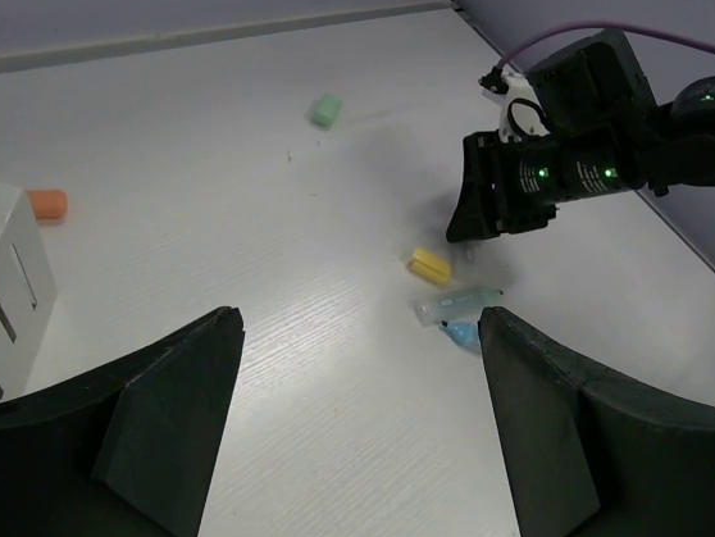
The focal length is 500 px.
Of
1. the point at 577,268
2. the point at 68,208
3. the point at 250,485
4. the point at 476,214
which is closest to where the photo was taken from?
the point at 250,485

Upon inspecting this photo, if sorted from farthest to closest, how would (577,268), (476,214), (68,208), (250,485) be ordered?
1. (577,268)
2. (476,214)
3. (68,208)
4. (250,485)

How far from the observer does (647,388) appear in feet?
0.272

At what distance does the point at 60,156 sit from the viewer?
45.5 centimetres

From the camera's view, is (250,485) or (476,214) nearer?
(250,485)

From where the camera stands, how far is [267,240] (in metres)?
0.475

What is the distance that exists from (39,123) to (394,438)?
426 mm

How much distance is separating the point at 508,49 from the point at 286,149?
21.06 inches

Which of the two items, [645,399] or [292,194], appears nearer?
[645,399]

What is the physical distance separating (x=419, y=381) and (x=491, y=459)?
0.090 meters

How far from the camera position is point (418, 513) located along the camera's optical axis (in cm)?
38.7

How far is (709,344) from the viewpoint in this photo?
0.593 metres

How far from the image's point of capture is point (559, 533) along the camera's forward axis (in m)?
0.085

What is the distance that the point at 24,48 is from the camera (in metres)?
0.522

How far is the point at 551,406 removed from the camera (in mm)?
87

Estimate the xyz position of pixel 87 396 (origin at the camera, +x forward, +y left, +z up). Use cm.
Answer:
(8.3, 4.4, -2.1)

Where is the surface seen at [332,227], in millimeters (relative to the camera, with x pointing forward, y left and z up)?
(507, 25, 41)

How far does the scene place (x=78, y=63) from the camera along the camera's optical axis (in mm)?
519

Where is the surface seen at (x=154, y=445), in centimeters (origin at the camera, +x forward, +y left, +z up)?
(9.5, 3.8, -3.3)

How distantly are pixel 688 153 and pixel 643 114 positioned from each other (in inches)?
1.66

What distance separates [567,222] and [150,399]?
2.043 feet

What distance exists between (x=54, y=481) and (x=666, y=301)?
27.20 inches

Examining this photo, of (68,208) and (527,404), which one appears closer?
(527,404)
